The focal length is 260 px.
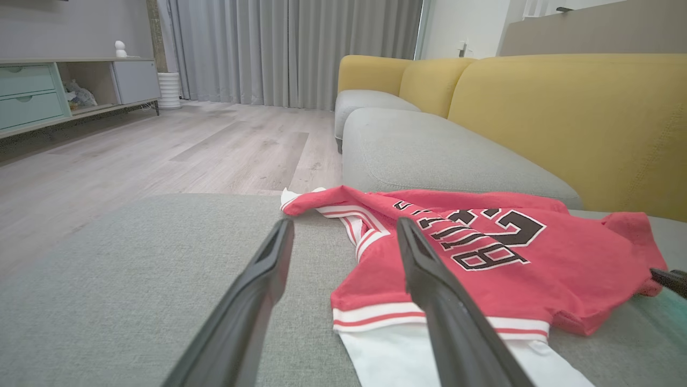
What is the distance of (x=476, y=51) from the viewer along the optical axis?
178.8cm

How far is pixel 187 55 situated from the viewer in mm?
3058

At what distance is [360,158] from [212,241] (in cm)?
53.2

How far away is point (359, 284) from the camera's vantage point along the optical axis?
0.682ft

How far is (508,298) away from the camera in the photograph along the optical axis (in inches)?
8.52

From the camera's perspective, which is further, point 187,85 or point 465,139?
point 187,85

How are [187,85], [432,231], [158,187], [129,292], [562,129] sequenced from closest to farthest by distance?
1. [129,292]
2. [432,231]
3. [562,129]
4. [158,187]
5. [187,85]

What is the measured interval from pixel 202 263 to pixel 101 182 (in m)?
1.336

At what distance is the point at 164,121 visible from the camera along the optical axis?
220.8 cm

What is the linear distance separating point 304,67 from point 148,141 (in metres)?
2.100

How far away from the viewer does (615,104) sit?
23.72 inches

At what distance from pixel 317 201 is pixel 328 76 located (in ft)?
10.967

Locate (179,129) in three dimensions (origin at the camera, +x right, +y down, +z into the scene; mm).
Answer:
(-1293, -602, 2038)

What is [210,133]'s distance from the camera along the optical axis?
2.009m

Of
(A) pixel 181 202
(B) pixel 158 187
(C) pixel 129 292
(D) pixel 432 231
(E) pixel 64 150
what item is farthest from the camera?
(E) pixel 64 150

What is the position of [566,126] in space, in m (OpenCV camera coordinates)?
(0.645, -0.229, 0.735)

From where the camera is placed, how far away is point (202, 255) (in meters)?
0.261

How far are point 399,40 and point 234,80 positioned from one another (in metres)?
2.078

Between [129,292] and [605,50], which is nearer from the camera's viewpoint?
[129,292]

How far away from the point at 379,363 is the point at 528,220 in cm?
23.9

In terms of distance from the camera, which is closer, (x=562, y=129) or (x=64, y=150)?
(x=562, y=129)

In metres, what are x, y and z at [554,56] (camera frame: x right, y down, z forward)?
(0.739, -0.523, 0.883)

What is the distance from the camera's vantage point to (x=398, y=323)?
0.190 meters
